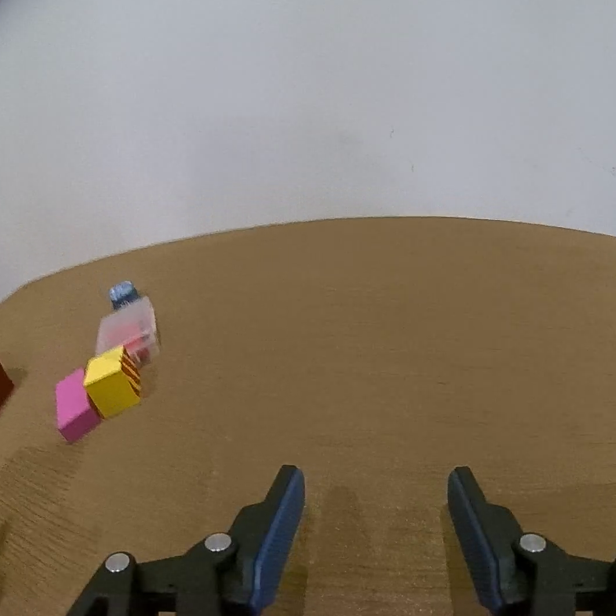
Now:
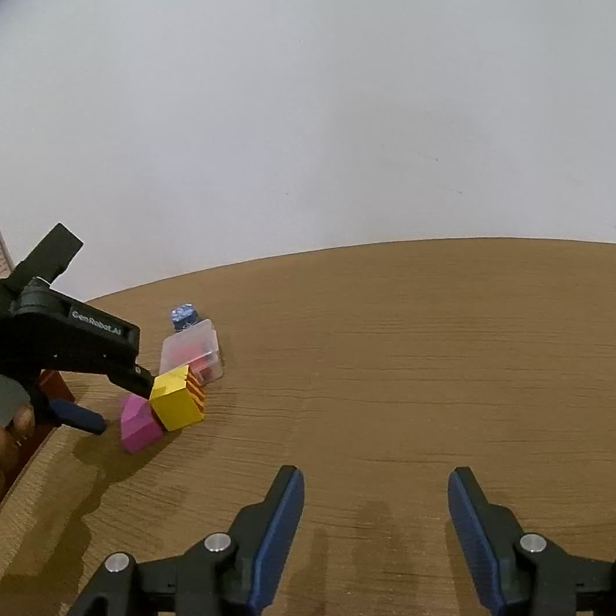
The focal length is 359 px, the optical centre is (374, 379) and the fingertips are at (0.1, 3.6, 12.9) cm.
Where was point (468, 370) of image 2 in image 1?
[420, 348]
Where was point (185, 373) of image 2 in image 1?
[120, 355]
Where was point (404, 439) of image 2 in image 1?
[357, 420]
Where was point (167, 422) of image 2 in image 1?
[103, 407]
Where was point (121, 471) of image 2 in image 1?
[56, 460]
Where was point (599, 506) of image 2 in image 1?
[557, 492]
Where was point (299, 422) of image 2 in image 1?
[243, 404]
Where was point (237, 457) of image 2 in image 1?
[179, 442]
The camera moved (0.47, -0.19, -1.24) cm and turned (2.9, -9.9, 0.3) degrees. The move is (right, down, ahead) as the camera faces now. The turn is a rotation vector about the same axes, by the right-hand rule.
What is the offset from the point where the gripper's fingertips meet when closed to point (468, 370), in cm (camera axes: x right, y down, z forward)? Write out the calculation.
Match in image 1: (420, 348)
Lens distortion: too large to triangulate
Depth by eye ≈ 22.8 cm
Right of the camera = (x − centre x) × depth / focal length = (468 − 374) × 22.8 / 359 = 6.0 cm
Down from the camera = (y − centre y) × depth / focal length = (370 − 379) × 22.8 / 359 = -0.6 cm
Offset = (right, down, depth) − fingertips = (6.0, -0.6, 22.8) − (0.1, 3.6, 12.9) = (5.9, -4.2, 9.9) cm
If I closed now, would that point be between the fingertips? no
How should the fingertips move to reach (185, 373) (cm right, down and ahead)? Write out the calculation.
Match in image 1: (120, 355)
Lens distortion: too large to triangulate
Depth by eye ≈ 22.8 cm
Right of the camera ≈ -13.3 cm
Down from the camera ≈ -0.4 cm
Offset = (right, down, depth) − fingertips = (-13.3, -0.4, 22.8) − (0.1, 3.6, 12.9) = (-13.4, -4.0, 9.9) cm
If I closed now, would that point be between the fingertips? no
